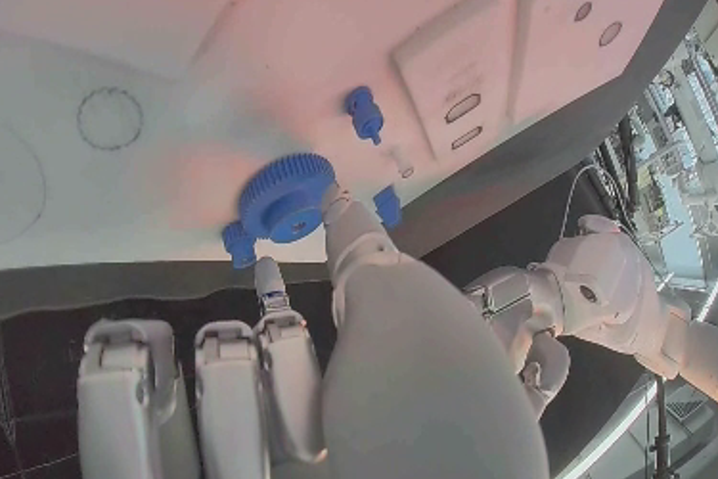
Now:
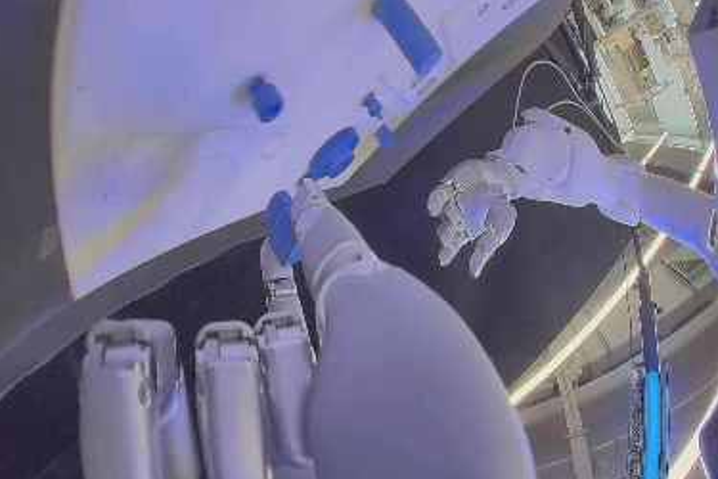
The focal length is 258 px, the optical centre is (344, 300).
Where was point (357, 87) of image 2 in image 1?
[330, 37]
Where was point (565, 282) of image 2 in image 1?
[565, 426]
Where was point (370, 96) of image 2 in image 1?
[366, 95]
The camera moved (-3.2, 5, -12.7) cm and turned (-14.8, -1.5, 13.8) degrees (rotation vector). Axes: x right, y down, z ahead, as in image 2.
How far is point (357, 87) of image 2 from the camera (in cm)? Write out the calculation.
Match in image 1: (330, 37)
Lens distortion: too large to triangulate
Depth ≈ 17.8 cm
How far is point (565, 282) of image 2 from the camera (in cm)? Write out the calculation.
Match in image 1: (565, 426)
Lens distortion: too large to triangulate
Depth ≈ 102.4 cm
